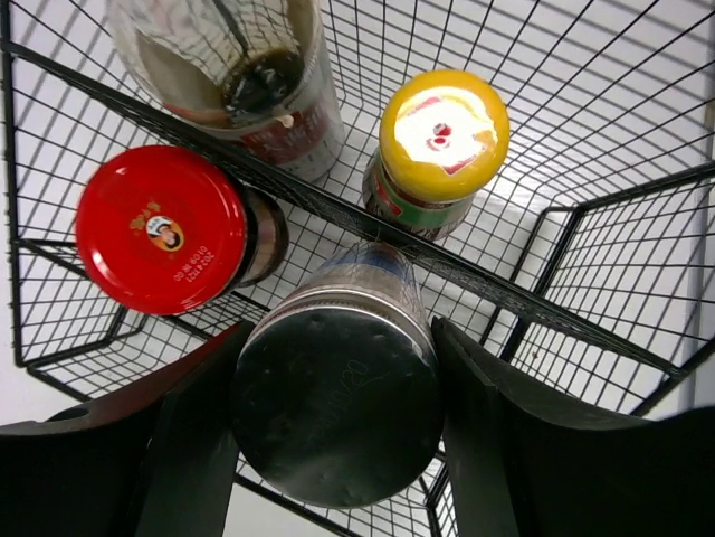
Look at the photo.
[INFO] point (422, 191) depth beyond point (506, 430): 3.6 cm.
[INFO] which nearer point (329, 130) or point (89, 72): Point (329, 130).
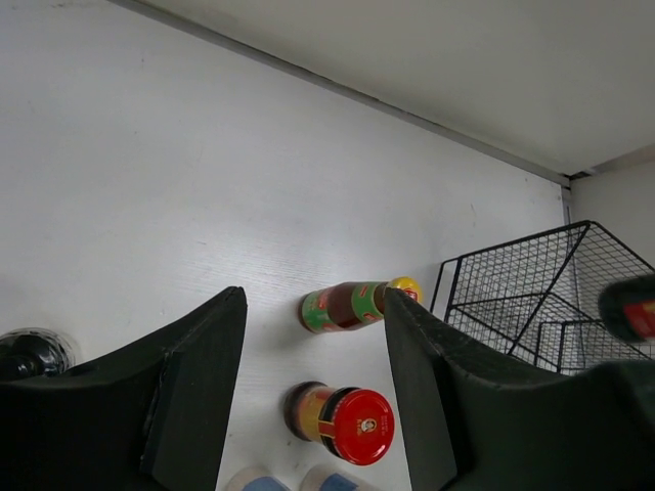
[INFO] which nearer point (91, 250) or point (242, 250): Point (91, 250).
